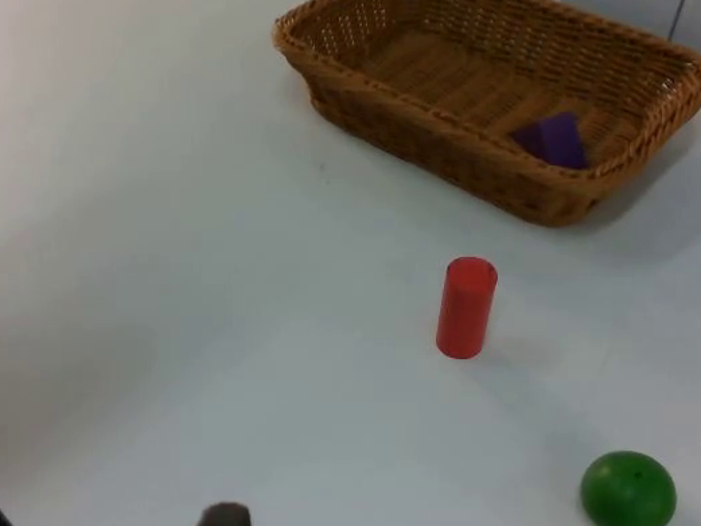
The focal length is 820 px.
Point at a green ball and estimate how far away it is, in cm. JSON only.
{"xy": [627, 490], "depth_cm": 40.0}
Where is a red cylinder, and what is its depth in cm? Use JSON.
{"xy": [471, 276], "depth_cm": 46.3}
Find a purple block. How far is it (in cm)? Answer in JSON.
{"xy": [552, 140], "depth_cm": 60.1}
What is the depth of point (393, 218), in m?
0.593
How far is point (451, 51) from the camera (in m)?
0.727
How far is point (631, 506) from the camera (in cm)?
39.9
